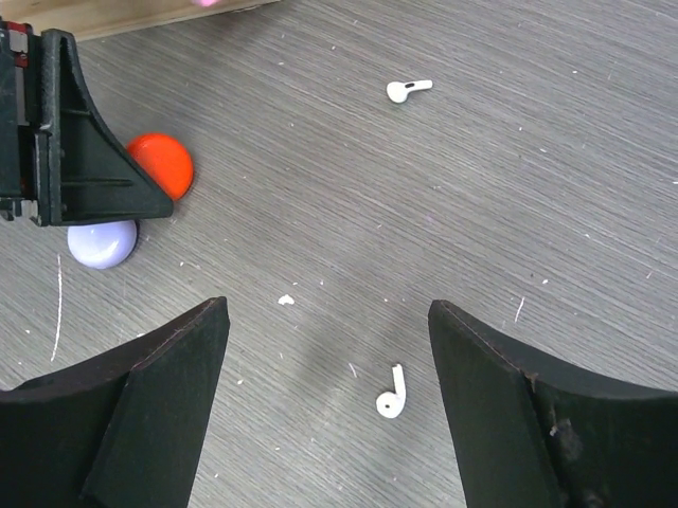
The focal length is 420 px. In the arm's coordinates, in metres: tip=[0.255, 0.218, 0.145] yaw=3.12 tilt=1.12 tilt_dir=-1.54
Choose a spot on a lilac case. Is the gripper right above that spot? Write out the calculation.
Lilac case: at (103, 243)
Going straight down, the gripper lands at: (355, 333)
Gap right in the picture ≈ -0.173 m
Gap up in the picture ≈ 0.062 m
Picture right, in the arm's axes = (cos(yaw), sin(yaw)) = (cos(3.12), sin(3.12)) = (-1.000, 0.022)
Picture up, in the arm's axes = (-sin(yaw), cos(yaw)) = (-0.022, -1.000)
Move = gap right × picture right + gap up × picture up = -0.173 × (-1.000, 0.022) + 0.062 × (-0.022, -1.000) = (0.172, -0.066) m
Goal = tip + move = (0.255, 0.218) + (0.172, -0.066) = (0.427, 0.152) m
Length of the move = √(0.172² + (-0.066)²) = 0.184 m
Lined up (within 0.02 m)? 0.184 ≥ 0.02, so no
